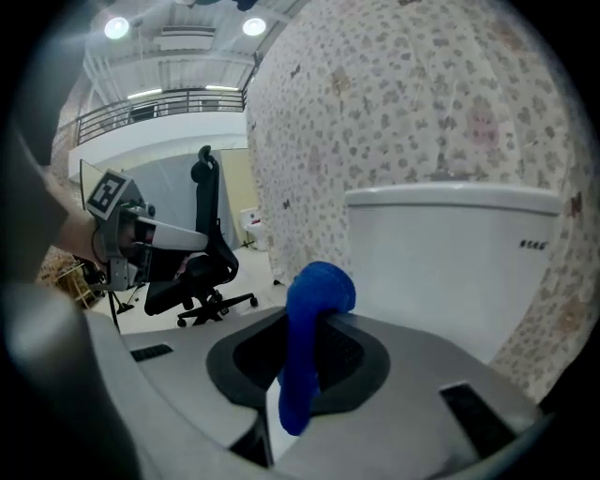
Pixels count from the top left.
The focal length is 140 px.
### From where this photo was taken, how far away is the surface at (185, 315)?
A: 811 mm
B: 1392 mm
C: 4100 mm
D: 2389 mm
A

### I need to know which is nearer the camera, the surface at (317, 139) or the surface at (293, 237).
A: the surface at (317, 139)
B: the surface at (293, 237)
A

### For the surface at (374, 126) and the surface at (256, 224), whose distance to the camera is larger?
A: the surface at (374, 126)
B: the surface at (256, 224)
B

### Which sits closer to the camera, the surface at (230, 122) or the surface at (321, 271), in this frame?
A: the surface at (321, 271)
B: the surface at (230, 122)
A

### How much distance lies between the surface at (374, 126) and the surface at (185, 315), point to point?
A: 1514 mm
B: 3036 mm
A

